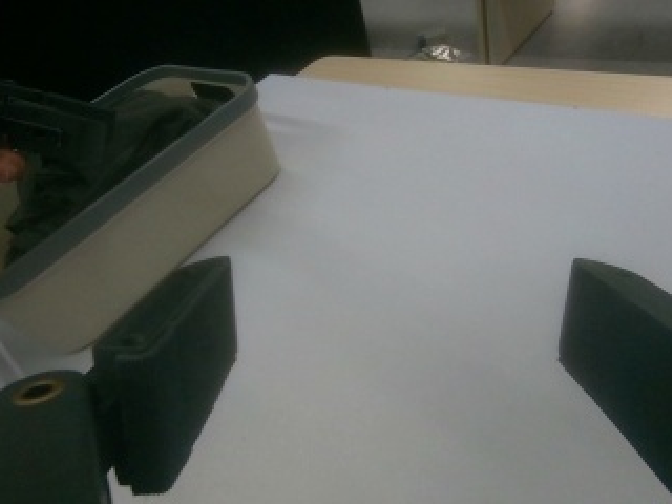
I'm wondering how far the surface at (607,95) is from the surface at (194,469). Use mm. I'd say 454 millimetres.
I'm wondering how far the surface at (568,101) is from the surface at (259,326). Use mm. I'd say 351 millimetres.
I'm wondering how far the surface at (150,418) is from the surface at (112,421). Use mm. I'd say 5 millimetres.
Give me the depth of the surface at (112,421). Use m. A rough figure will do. The camera is 0.06 metres from the surface at (112,421).
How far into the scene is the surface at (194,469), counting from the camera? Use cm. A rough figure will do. Looks like 26 centimetres.
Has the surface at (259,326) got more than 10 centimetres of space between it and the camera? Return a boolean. True
